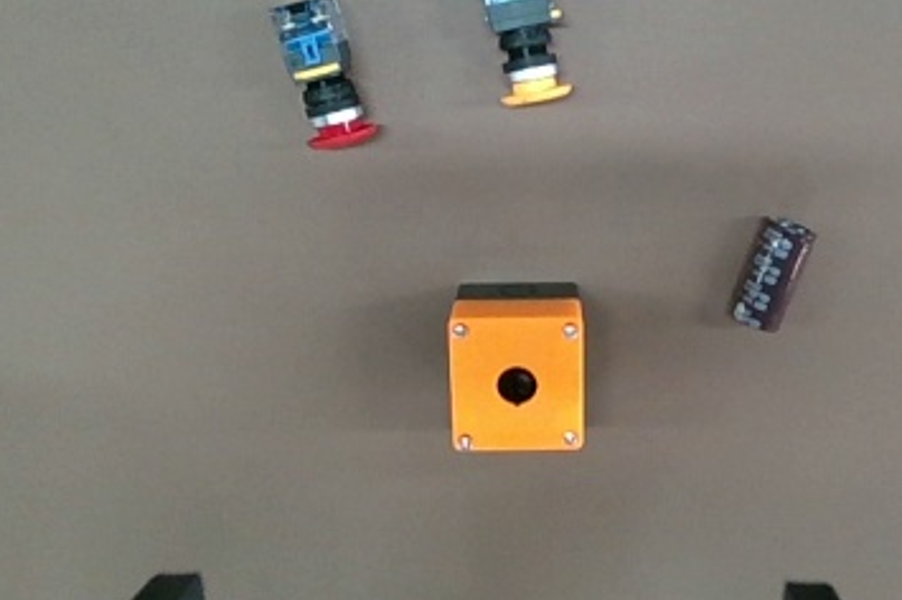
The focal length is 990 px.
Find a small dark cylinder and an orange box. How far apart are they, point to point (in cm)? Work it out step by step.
Small dark cylinder: pixel (773, 270), depth ~ 56.4 cm
Orange box: pixel (514, 369), depth ~ 54.4 cm
Difference in the image plane ~ 15.7 cm
Depth difference = 56.4 - 54.4 = 2.0 cm
Straight-line distance = sqrt(difference in the image plane**2 + depth difference**2) = sqrt(15.7**2 + 2.0**2) = 15.8 cm
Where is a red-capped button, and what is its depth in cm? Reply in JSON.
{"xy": [323, 72], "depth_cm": 51.3}
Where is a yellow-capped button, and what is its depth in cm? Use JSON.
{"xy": [522, 24], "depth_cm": 51.9}
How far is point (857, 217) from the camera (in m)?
0.581
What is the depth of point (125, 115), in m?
0.550
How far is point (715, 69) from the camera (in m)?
0.554
